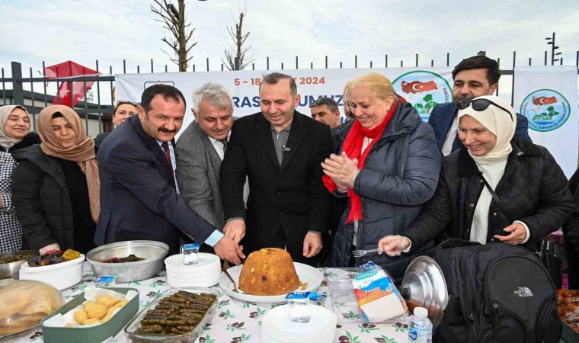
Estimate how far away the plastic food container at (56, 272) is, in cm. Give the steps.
Edges: (18, 278), (82, 270)
Real span ≈ 32.3 cm
Span in the image = sqrt((82 - 18)^2 + (278 - 270)^2) = 64 px
Focal length ≈ 360 px
Distance = focal length * real span / span in the image = 360 * 32.3 / 64 = 181.7 cm
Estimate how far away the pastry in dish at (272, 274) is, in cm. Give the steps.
Edges: (238, 280), (299, 280)
Real span ≈ 30.2 cm
Span in the image = 299 - 238 = 61 px
Distance = focal length * real span / span in the image = 360 * 30.2 / 61 = 178.2 cm
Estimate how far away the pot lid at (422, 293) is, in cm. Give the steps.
Edges: (433, 259), (433, 328)
Real span ≈ 29.6 cm
Span in the image = 328 - 259 = 69 px
Distance = focal length * real span / span in the image = 360 * 29.6 / 69 = 154.4 cm
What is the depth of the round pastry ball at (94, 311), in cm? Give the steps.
Edges: (83, 310), (107, 310)
Real span ≈ 9.3 cm
Span in the image = 107 - 83 = 24 px
Distance = focal length * real span / span in the image = 360 * 9.3 / 24 = 139.5 cm
